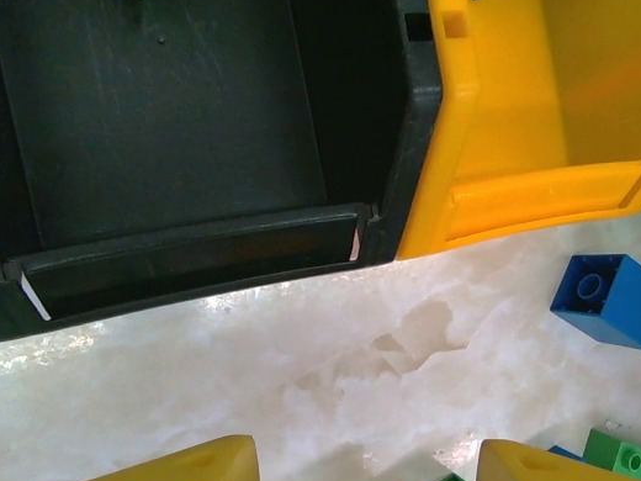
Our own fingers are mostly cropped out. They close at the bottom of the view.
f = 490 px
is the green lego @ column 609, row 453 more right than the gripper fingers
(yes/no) Yes.
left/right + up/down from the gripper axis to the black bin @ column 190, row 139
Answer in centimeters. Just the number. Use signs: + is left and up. (6.3, 4.3)
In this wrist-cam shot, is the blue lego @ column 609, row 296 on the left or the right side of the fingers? right
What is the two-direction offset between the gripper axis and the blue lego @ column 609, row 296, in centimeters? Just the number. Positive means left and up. (-10.7, -2.6)
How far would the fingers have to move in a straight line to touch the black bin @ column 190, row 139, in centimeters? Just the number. 13.1
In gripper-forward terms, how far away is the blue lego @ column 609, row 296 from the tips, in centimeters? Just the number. 12.1
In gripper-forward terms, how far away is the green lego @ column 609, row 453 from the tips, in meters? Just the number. 0.110
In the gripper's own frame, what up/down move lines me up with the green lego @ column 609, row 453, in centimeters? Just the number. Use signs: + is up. -10.8
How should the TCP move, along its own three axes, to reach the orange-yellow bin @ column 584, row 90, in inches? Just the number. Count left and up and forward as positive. (-3.8, 2.2, 6.4)
